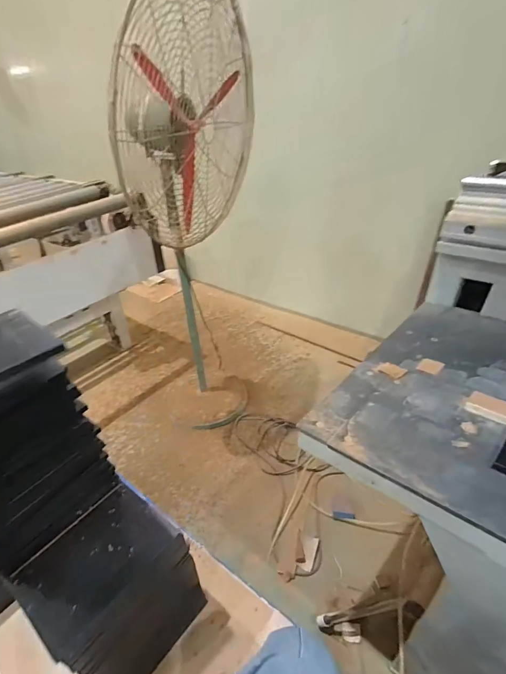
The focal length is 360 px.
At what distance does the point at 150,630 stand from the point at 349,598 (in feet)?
2.006

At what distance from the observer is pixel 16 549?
594 mm

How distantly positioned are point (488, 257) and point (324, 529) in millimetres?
922

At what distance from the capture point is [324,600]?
3.277 feet

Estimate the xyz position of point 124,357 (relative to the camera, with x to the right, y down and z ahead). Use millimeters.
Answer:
(-781, 135, 2121)

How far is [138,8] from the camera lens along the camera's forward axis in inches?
37.38

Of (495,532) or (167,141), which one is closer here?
(495,532)

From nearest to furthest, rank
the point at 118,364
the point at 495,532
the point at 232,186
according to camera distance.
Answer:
the point at 495,532 → the point at 232,186 → the point at 118,364

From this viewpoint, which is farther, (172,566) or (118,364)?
(118,364)

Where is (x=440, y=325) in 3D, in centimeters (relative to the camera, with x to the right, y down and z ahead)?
(39.9, -1.4, 85.1)

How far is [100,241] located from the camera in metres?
1.446

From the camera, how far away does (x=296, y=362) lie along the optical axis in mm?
2024

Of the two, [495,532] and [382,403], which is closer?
[495,532]

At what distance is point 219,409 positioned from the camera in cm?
162.6

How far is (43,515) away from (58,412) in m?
0.220

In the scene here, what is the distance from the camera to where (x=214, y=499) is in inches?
50.76

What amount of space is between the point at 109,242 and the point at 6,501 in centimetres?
110.9

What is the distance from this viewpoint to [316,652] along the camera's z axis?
46.8 centimetres

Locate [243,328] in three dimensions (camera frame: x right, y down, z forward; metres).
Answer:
(-0.076, -0.034, 2.331)

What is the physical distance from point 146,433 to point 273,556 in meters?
0.765

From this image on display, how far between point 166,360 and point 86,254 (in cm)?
76.5

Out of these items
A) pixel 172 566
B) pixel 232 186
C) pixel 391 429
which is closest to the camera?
pixel 391 429

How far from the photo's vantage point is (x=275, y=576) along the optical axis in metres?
1.058
